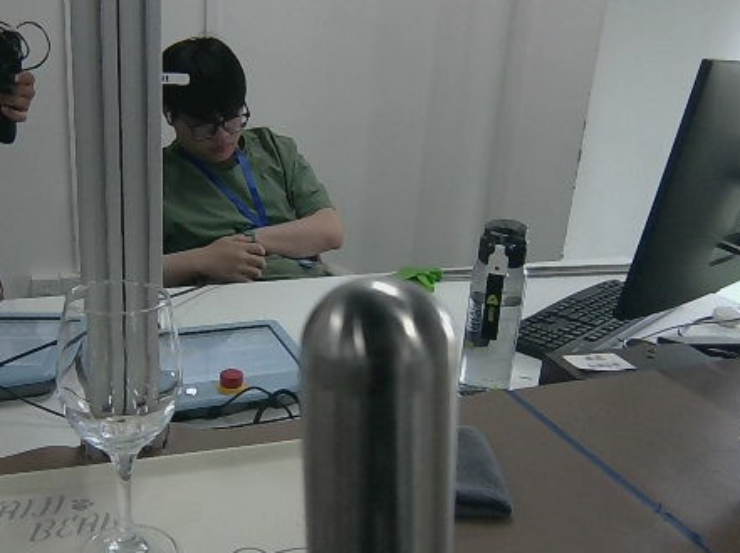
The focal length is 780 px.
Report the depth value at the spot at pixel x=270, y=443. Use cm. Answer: 66.8
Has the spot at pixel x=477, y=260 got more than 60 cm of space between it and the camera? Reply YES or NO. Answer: YES
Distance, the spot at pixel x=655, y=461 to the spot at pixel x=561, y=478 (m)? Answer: 0.104
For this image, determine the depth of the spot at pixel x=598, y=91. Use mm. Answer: 2316
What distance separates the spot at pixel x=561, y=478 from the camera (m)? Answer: 0.682
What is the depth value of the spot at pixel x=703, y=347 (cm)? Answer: 118.4
